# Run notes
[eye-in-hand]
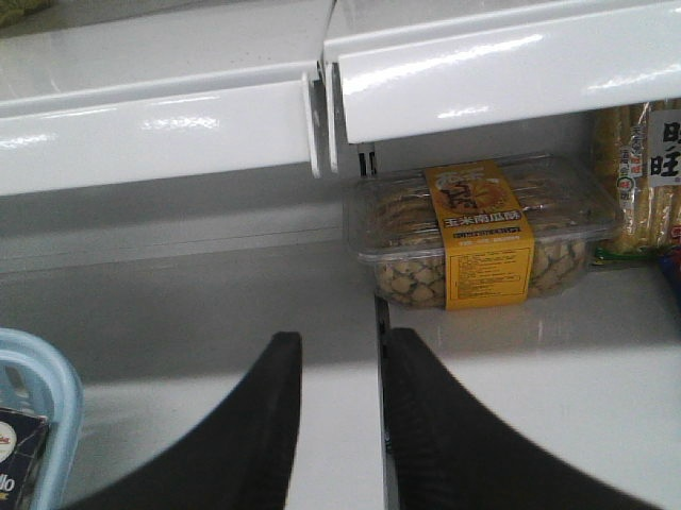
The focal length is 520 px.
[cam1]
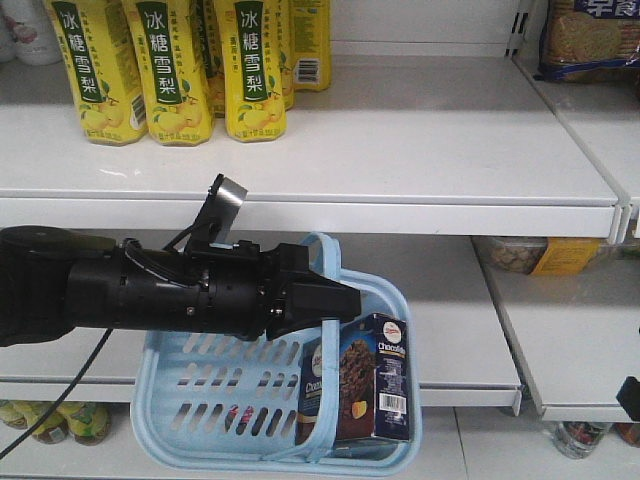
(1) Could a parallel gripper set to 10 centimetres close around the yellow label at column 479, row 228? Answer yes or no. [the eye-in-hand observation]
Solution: yes
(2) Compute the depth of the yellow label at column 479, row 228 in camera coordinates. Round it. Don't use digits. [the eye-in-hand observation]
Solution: forty-five centimetres
